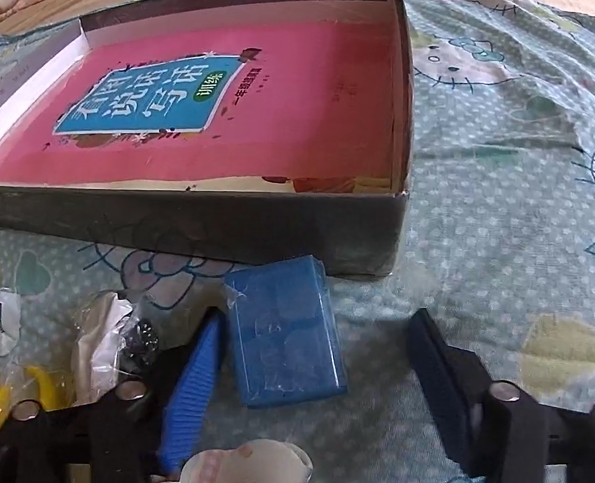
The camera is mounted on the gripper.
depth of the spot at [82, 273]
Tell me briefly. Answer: Around 0.147 m.
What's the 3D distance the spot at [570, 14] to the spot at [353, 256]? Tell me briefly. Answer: The distance is about 0.370 m.
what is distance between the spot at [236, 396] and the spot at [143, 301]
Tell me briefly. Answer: Around 0.052 m, point to point.
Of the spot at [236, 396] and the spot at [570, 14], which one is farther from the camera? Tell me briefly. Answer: The spot at [570, 14] is deeper.
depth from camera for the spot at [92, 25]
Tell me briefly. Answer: 0.286 m or so.
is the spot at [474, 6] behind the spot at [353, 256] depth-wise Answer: Yes.
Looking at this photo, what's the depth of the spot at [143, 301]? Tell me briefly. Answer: It's 0.138 m away.
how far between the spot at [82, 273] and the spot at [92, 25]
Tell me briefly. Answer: 0.284 m
